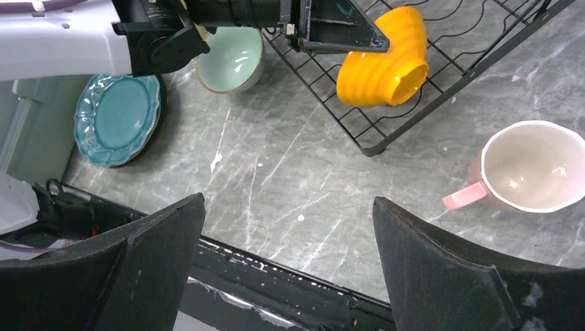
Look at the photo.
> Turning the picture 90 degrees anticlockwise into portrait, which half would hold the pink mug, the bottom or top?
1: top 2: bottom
1
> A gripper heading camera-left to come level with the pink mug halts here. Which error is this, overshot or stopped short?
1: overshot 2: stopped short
1
